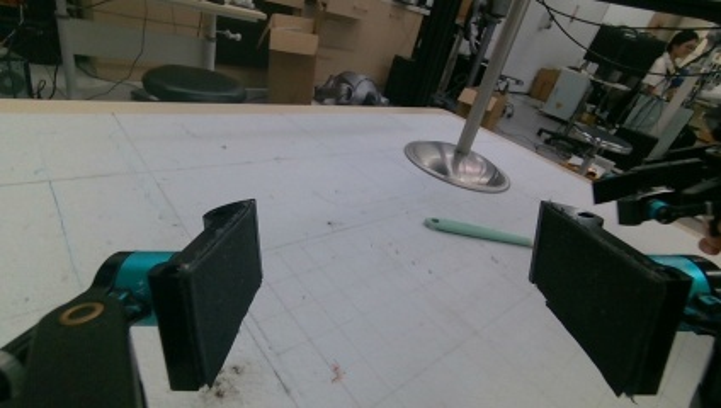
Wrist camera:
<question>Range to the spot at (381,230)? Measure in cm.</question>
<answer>~32 cm</answer>
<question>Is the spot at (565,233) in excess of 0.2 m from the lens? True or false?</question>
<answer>false</answer>
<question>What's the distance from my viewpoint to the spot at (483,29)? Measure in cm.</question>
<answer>~347 cm</answer>
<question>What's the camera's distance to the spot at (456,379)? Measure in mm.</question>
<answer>~205 mm</answer>
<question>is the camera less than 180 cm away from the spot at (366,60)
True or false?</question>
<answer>false</answer>
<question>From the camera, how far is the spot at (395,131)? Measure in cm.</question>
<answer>~57 cm</answer>
